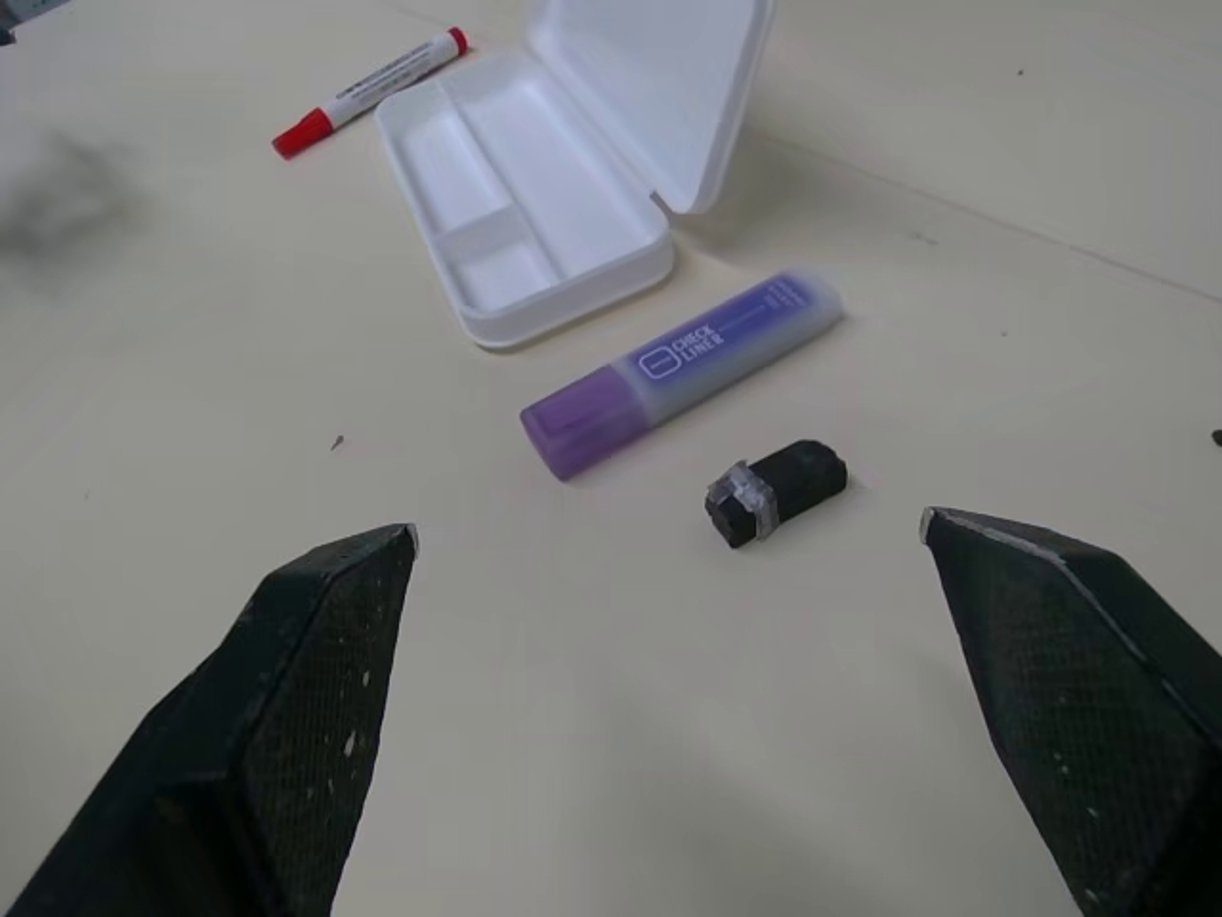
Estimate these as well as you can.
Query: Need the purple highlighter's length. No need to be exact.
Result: 11 cm
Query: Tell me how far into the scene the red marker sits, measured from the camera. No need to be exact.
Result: 42 cm
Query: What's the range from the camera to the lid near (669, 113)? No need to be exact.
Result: 28 cm
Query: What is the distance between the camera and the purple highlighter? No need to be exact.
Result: 24 cm
